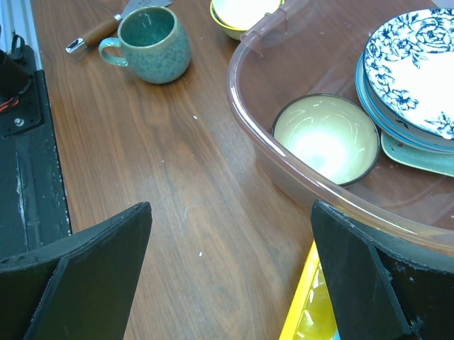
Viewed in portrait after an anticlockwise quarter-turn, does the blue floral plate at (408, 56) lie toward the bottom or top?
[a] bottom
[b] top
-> [b] top
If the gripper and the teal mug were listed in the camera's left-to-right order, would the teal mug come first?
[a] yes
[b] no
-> [a] yes
